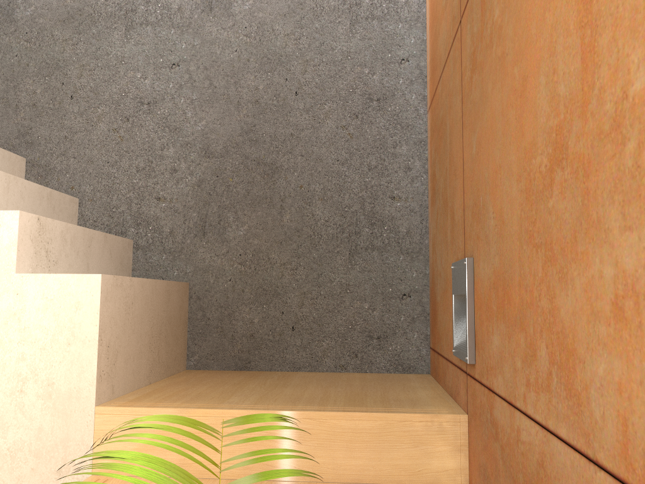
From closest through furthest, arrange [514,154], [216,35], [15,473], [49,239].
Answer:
[514,154] → [15,473] → [49,239] → [216,35]

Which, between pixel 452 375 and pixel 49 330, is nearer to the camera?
pixel 49 330

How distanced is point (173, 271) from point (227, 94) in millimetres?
797

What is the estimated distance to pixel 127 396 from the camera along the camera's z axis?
1674 millimetres

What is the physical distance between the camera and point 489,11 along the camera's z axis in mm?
1220

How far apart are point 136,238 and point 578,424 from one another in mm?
2027

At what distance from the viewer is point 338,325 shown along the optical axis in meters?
2.29

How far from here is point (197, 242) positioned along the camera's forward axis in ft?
7.76

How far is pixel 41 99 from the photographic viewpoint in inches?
97.7

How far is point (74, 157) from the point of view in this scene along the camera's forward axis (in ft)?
8.01

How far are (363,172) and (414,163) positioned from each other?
218 millimetres

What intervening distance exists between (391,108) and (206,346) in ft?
4.15

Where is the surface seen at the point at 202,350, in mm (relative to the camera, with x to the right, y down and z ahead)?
(-498, 448, 2317)

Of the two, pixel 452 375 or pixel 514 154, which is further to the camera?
pixel 452 375

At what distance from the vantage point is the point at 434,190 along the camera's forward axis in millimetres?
2133

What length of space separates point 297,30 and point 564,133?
6.19 ft

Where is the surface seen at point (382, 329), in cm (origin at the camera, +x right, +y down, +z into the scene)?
(25, 36, 228)

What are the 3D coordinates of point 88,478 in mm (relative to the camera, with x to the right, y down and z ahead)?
(-619, 624, 1478)

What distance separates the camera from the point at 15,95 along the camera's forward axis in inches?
98.1

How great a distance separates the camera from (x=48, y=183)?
244 cm

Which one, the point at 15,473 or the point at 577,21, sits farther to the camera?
the point at 15,473

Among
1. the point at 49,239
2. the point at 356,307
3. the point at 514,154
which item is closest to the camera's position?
the point at 514,154

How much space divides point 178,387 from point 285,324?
578mm
